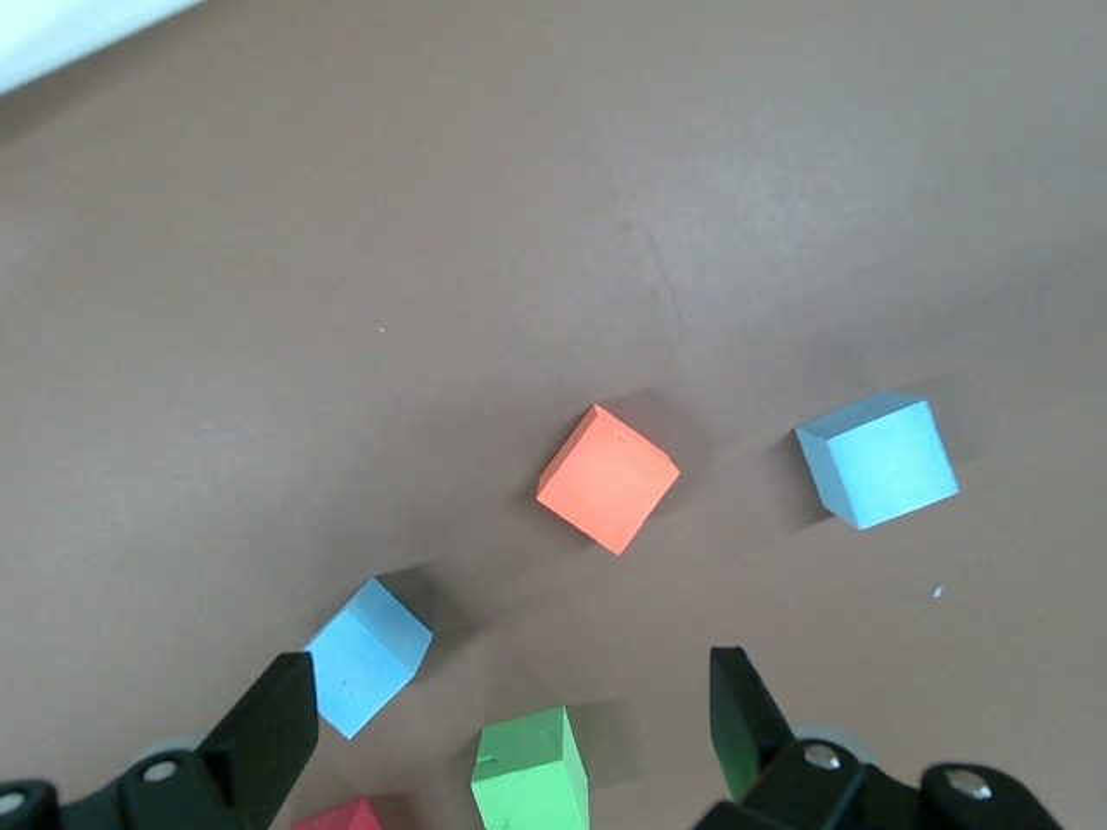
Tap the green cube @ x=528, y=777 on its right side, camera view. Does the green cube @ x=528, y=777 end up farther or closer, relative to the blue block @ x=874, y=453? farther
Suppose the picture is reflected across a vertical line. Would the orange block @ x=609, y=476 then sit to the left or right of the blue block @ x=874, y=453? right
